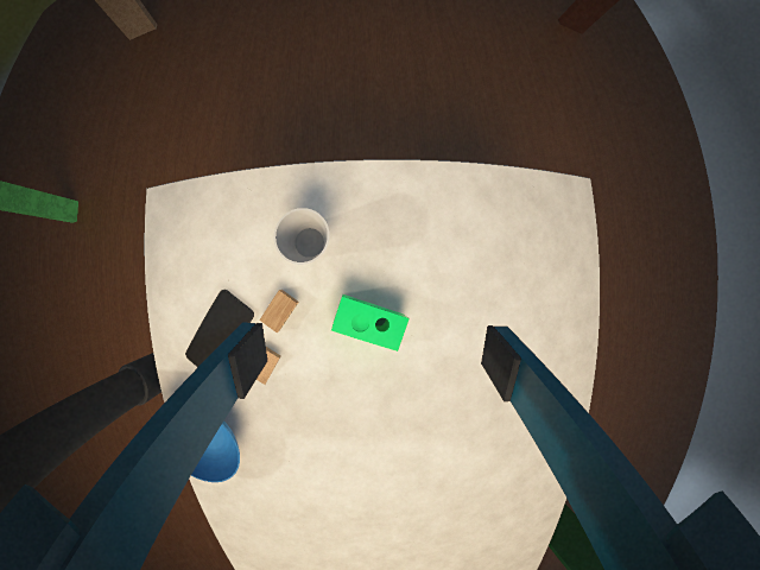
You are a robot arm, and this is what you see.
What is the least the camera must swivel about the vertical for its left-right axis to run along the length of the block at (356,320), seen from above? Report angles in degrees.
19°
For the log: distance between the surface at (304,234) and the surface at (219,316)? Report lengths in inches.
8 in
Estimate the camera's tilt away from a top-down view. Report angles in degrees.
7°
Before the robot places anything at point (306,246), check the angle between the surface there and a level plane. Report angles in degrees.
0°
